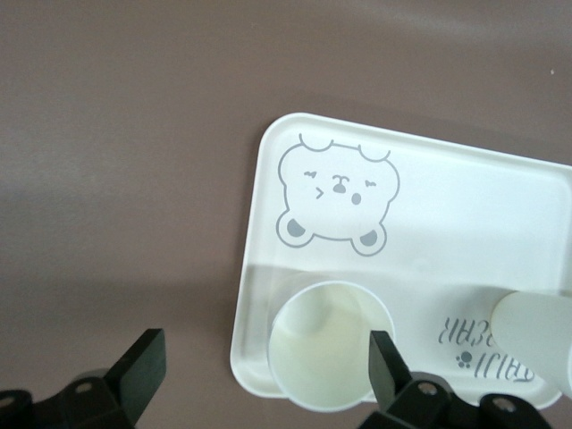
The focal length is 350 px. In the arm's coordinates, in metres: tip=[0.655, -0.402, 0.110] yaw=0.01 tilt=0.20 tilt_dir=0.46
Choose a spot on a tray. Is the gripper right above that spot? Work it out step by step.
Tray: pixel (259, 295)
Going straight down, the gripper lands at: (251, 298)
Error right in the image: about 0.006 m
Error up in the image: about 0.003 m
Image right, in the arm's axes = (cos(yaw), sin(yaw)) = (cos(0.01), sin(0.01)) = (1.000, 0.010)
Image up, in the arm's axes = (-sin(yaw), cos(yaw)) = (-0.010, 1.000)
Move = error right * image right + error up * image up = 0.006 * (1.000, 0.010) + 0.003 * (-0.010, 1.000) = (0.006, 0.003) m
New position = tip + move = (0.655, -0.402) + (0.006, 0.003) = (0.661, -0.399) m
Length of the move = sqrt(0.006^2 + 0.003^2) = 0.007 m
Lined up (within 0.02 m)? 0.007 < 0.02, so yes
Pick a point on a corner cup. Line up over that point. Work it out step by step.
Corner cup: pixel (328, 345)
Going straight down, the gripper lands at: (251, 298)
Error right in the image: about 0.061 m
Error up in the image: about -0.040 m
Image right, in the arm's axes = (cos(yaw), sin(yaw)) = (cos(0.01), sin(0.01)) = (1.000, 0.010)
Image up, in the arm's axes = (-sin(yaw), cos(yaw)) = (-0.010, 1.000)
Move = error right * image right + error up * image up = 0.061 * (1.000, 0.010) + (-0.040) * (-0.010, 1.000) = (0.061, -0.039) m
New position = tip + move = (0.655, -0.402) + (0.061, -0.039) = (0.716, -0.441) m
Length of the move = sqrt(0.061^2 + (-0.039)^2) = 0.072 m
Lined up to begin with (within 0.02 m)? 0.072 >= 0.02, so no
